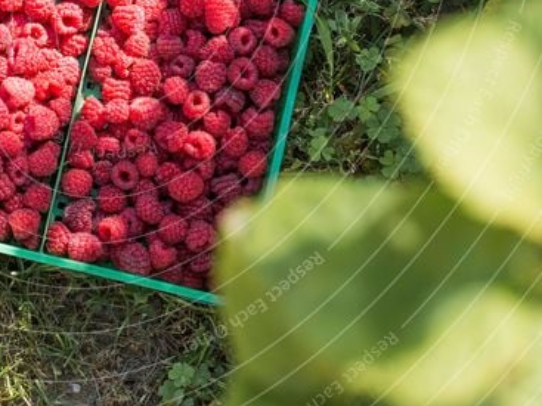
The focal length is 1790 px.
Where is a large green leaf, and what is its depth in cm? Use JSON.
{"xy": [346, 278], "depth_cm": 55.9}
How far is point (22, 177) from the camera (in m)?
1.198
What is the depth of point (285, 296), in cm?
56.8
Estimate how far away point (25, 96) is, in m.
1.196
